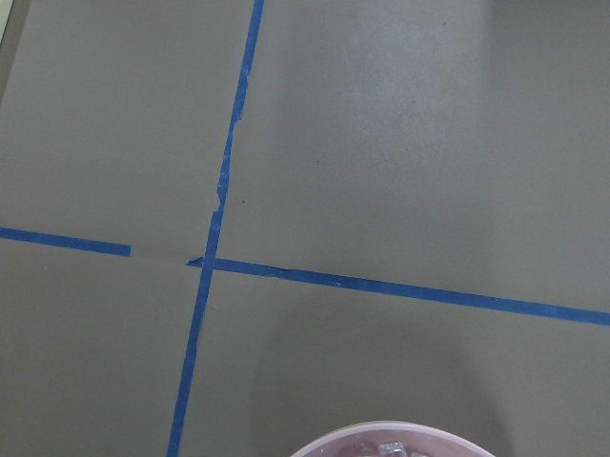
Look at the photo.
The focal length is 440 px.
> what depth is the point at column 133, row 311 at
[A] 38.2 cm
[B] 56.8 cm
[A] 38.2 cm
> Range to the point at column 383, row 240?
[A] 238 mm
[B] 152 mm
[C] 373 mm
[C] 373 mm
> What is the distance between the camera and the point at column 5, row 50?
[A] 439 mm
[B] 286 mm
[A] 439 mm
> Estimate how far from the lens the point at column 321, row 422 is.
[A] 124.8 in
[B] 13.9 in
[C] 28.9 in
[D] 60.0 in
[B] 13.9 in
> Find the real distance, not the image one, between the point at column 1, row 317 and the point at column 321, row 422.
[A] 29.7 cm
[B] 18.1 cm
[A] 29.7 cm
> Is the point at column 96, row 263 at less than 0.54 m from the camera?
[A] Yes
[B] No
[A] Yes
